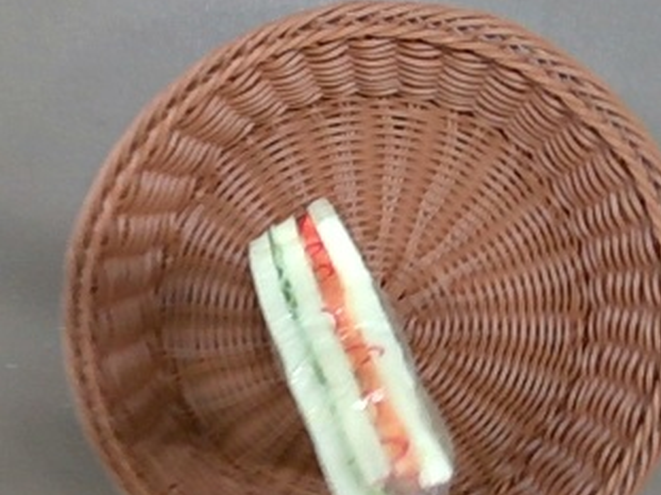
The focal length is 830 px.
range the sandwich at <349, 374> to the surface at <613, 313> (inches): 5.8
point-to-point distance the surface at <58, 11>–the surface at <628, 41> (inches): 11.0
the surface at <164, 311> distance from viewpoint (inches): 16.5
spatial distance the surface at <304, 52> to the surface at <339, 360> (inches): 5.4
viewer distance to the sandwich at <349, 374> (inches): 13.5
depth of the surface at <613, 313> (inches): 16.2
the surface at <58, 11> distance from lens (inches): 16.2
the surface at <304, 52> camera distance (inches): 14.7
